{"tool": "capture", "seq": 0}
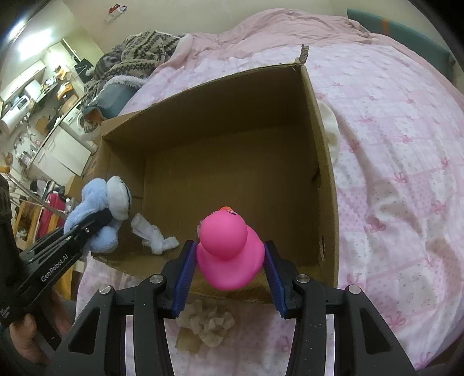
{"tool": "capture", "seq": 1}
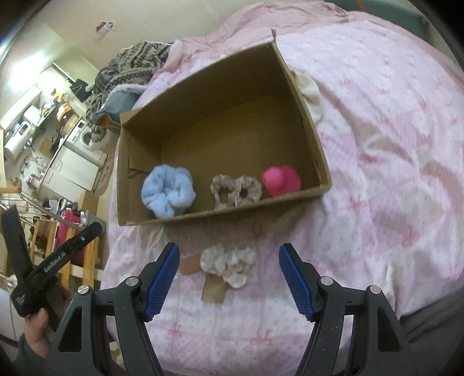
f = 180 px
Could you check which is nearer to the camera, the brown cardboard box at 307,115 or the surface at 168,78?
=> the brown cardboard box at 307,115
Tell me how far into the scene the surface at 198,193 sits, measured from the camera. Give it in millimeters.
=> approximately 289 millimetres
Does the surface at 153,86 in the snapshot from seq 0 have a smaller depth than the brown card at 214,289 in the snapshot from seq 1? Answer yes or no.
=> no
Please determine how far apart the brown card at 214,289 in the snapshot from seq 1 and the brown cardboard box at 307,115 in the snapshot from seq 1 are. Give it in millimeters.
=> approximately 218 millimetres
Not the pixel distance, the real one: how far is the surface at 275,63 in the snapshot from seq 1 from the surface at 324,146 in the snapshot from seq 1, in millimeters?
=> approximately 139 millimetres
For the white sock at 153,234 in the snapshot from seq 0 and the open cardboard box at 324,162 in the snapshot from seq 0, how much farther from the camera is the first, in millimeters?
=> approximately 135 millimetres
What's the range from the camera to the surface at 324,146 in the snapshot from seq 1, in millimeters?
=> approximately 233 millimetres
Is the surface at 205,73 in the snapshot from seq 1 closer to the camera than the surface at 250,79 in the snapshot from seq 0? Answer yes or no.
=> no
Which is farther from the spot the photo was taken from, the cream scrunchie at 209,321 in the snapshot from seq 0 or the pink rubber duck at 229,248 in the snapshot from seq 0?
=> the cream scrunchie
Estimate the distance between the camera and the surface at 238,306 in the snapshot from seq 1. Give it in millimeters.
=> approximately 186 millimetres
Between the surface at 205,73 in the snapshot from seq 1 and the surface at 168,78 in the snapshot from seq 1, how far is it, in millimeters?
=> approximately 675 millimetres
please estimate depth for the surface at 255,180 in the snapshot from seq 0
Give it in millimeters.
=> approximately 218 millimetres
